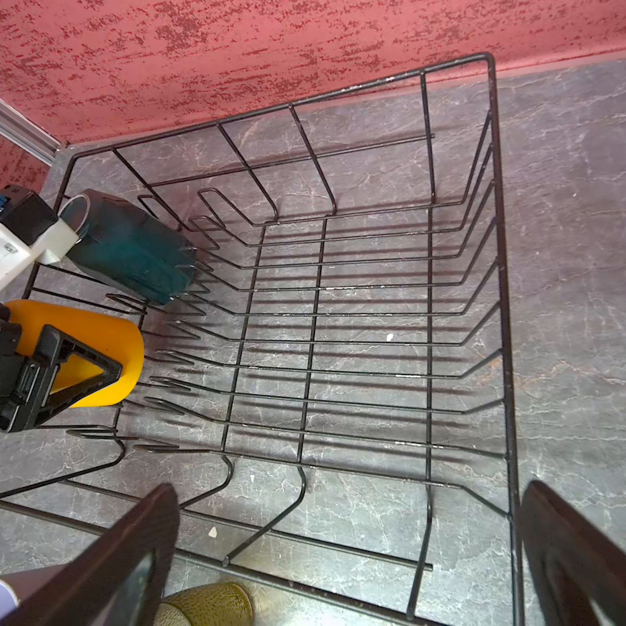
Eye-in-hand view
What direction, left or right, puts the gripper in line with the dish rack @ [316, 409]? left
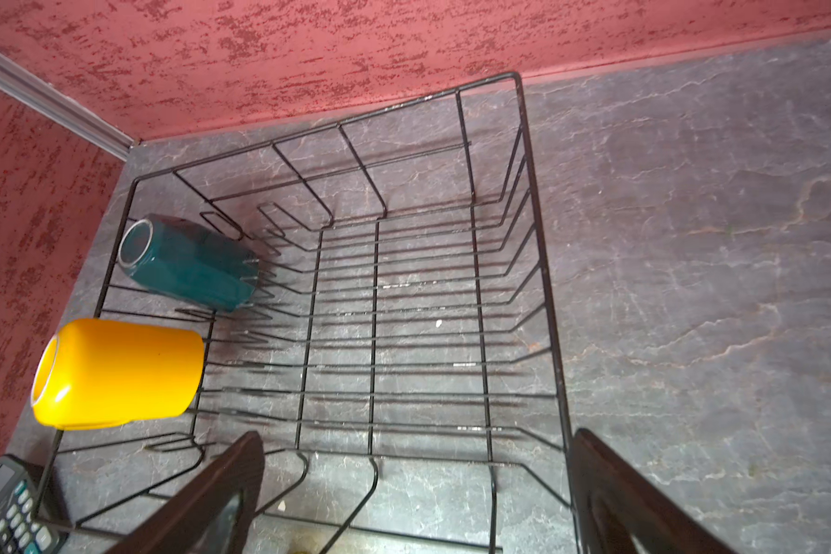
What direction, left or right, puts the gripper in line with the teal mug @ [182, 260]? left
